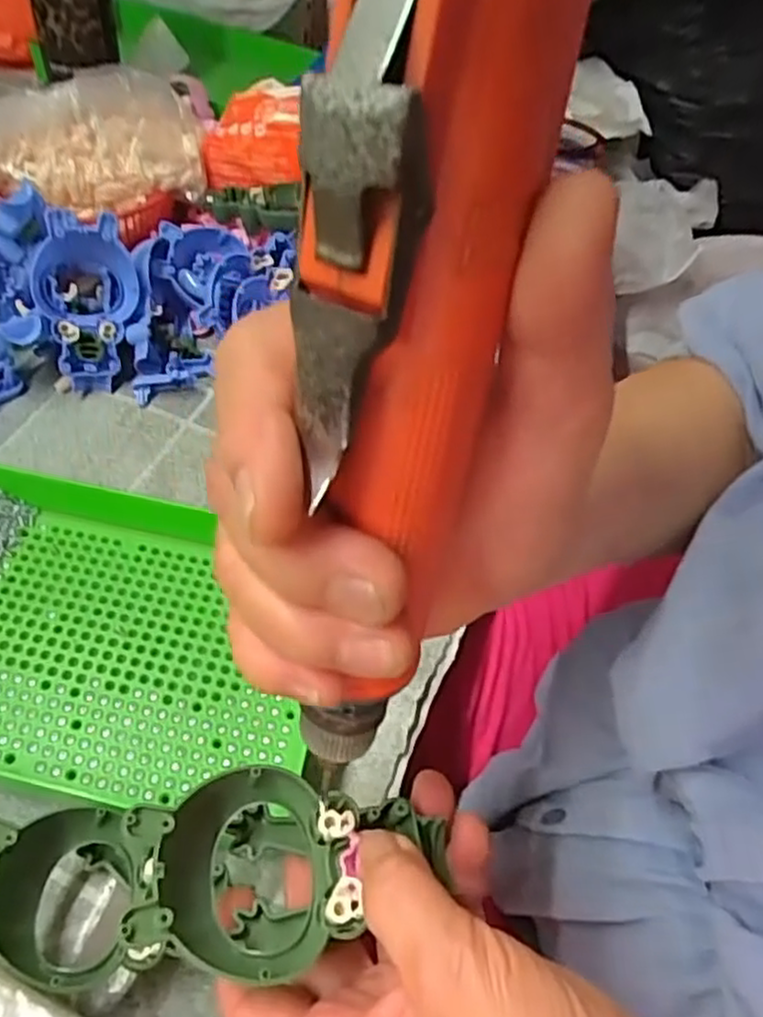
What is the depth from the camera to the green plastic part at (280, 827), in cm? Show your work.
Edges: (135, 877), (448, 875)
Physical size across the view ≈ 10.2 cm
Size in pixels = √((448 - 135)² + (877 - 875)²) = 313 px
Focal length ≈ 710 px
Depth = focal length × physical size / size in pixels = 710 × 10.2 / 313 = 23.1 cm
